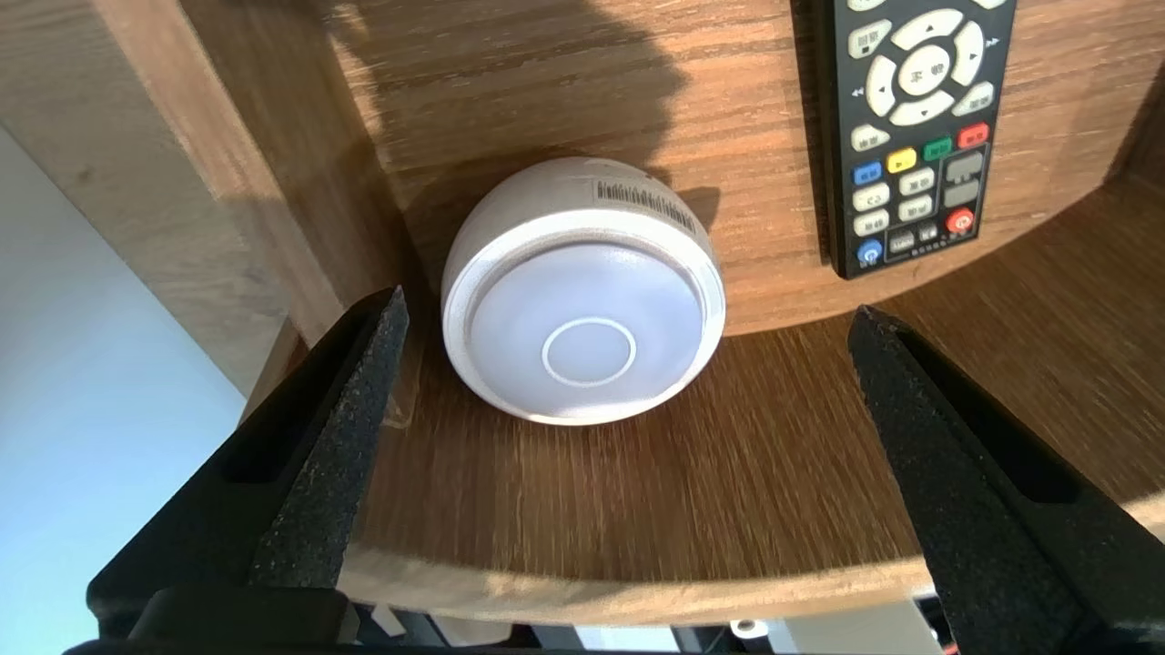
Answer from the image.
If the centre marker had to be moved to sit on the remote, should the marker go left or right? right
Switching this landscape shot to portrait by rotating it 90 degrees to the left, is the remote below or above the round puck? above
